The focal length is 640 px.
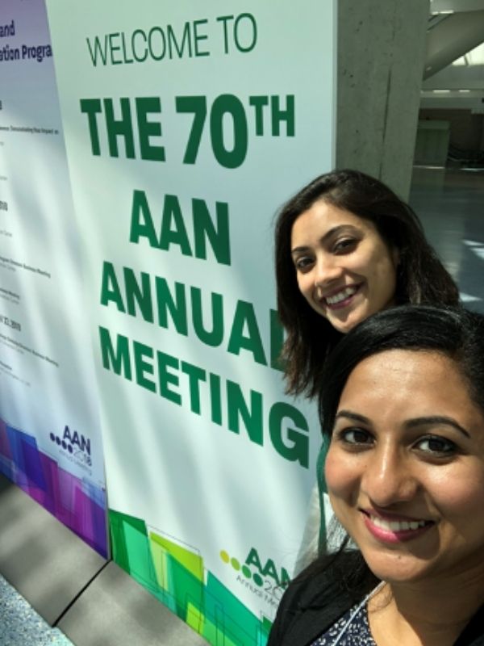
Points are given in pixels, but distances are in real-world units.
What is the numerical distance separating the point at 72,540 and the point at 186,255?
1.51 meters

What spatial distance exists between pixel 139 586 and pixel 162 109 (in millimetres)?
1695

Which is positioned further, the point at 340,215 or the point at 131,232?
the point at 131,232

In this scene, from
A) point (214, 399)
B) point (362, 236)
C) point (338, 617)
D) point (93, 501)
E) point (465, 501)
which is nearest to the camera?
point (465, 501)

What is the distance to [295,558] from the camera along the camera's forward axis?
166cm

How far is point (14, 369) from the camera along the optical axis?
8.75ft

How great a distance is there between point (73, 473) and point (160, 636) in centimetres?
70

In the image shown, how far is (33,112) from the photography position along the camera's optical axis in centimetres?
204

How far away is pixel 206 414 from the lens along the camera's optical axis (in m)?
1.81

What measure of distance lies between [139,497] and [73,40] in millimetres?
1455

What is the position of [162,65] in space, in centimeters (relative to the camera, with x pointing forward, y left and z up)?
(153, 19, 62)

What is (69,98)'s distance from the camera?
1.85 metres

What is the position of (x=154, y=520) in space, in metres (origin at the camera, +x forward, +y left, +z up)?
(2.16, 0.30, -0.67)

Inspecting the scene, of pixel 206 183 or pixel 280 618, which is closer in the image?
pixel 280 618

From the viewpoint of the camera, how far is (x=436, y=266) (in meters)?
1.17

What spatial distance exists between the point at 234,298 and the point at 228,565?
0.85m

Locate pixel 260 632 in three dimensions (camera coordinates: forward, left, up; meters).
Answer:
(1.86, -0.05, -0.90)

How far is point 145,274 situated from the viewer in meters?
1.83

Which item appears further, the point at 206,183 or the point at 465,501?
the point at 206,183

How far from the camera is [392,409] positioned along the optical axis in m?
0.71

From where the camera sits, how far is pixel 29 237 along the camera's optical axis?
2271 mm

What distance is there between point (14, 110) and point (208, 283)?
3.39 ft

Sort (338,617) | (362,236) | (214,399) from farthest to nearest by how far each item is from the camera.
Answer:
(214,399) > (362,236) > (338,617)
